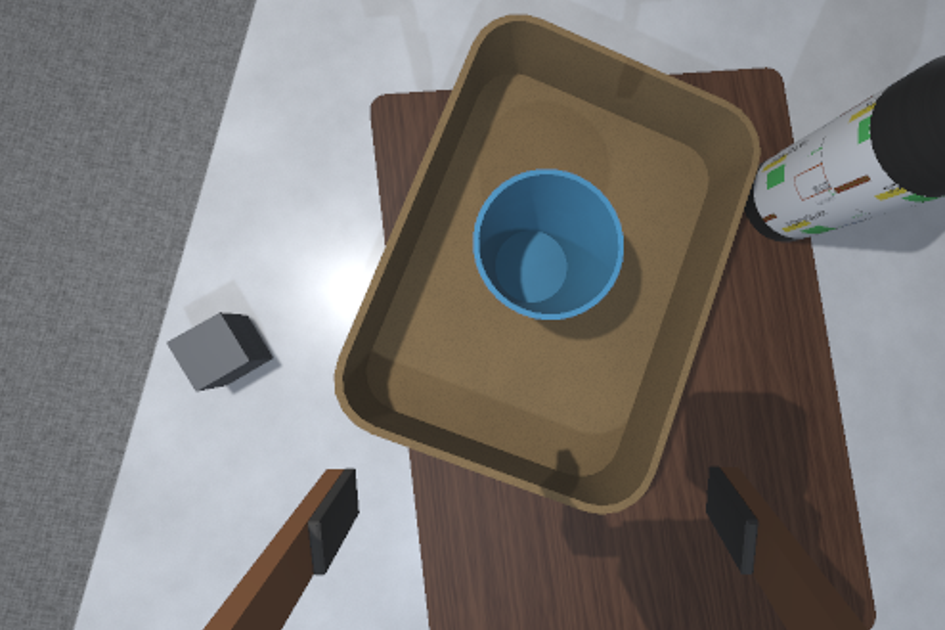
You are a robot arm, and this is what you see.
Please say distance from gripper finger tip until the cup.
[A] 0.526 m [B] 0.244 m
=> [B] 0.244 m
Please say distance from gripper finger tip until the cube.
[A] 0.257 m [B] 0.550 m
=> [A] 0.257 m
Please say distance from gripper finger tip until the bottle.
[A] 0.251 m [B] 0.138 m
=> [A] 0.251 m
